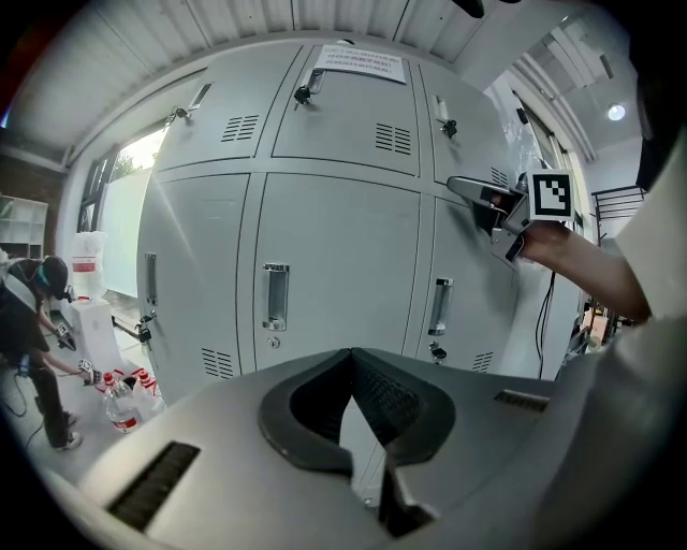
Along the viewing direction, how far away is pixel (313,128)?
224 mm
How far away from the viewer does pixel (433,135) sit?
245 mm
Let me know the depth of pixel (268,175).
225 mm
What is the distance between pixel (345,185) and pixel (407,226), measured point to point?
121 mm
Where along the depth axis is pixel (407,226), counting from the camera?
253 mm
Camera distance of pixel (345,185)?
238 mm
Now find how far pixel (433,135) is from pixel (278,156).
301 mm
